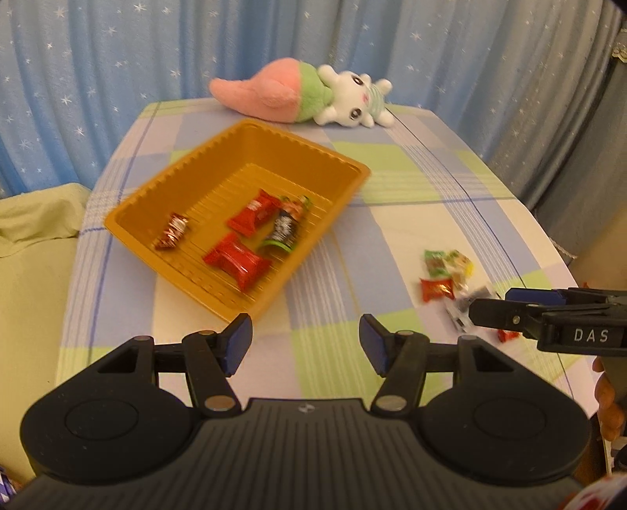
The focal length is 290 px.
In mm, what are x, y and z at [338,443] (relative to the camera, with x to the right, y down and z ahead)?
(6, 38, 48)

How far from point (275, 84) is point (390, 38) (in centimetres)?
44.6

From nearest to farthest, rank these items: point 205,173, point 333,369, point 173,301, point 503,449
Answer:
1. point 503,449
2. point 333,369
3. point 173,301
4. point 205,173

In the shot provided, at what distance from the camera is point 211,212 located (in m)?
0.374

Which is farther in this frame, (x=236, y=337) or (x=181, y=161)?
(x=181, y=161)

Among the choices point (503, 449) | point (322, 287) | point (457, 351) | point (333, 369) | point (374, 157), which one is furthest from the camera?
point (374, 157)

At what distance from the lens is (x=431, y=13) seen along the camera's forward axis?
0.544 m

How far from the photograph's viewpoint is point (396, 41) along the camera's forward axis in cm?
63.0

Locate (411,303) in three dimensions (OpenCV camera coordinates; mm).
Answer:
(124, 64, 326)

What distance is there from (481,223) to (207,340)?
19.15 inches

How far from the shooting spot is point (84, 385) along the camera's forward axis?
0.178ft

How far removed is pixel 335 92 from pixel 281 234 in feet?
1.189

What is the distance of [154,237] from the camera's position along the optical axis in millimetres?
332

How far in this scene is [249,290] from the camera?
30.6cm

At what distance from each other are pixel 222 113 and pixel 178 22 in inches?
11.15

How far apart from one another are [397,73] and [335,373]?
0.796 m

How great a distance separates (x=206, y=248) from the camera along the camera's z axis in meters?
0.338

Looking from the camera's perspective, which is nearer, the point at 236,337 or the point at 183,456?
the point at 183,456

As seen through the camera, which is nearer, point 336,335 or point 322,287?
point 336,335

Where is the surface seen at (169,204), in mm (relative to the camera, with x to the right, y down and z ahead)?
(-173, -55, 339)

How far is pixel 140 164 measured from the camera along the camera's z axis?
1.401 feet

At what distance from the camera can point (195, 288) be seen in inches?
9.23

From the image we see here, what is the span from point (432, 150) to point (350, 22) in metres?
0.390
